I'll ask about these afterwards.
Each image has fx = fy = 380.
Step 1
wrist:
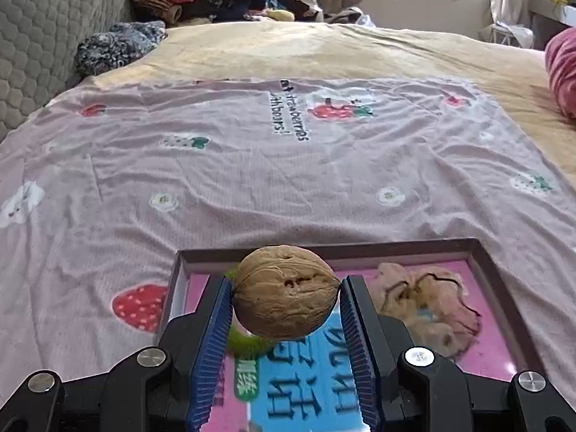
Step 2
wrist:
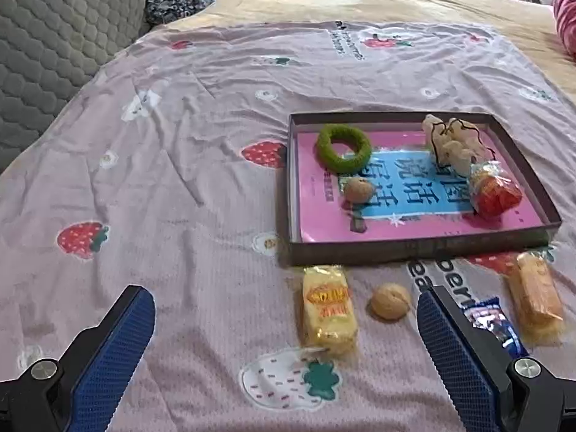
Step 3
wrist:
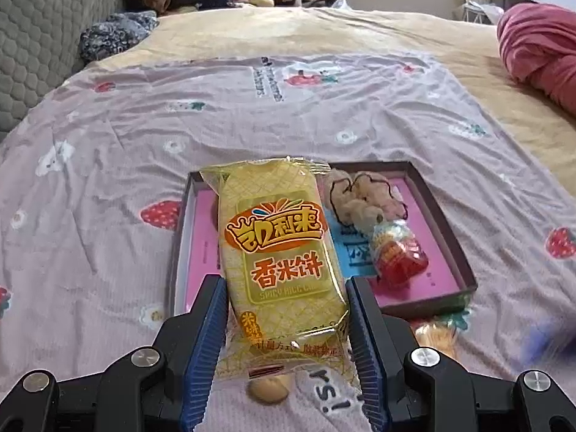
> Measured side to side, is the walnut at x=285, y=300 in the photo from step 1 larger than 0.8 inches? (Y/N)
Y.
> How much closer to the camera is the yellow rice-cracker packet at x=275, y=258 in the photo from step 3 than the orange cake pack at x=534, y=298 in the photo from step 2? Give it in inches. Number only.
5.9
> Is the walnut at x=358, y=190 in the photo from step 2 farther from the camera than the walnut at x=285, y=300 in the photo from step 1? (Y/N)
Y.
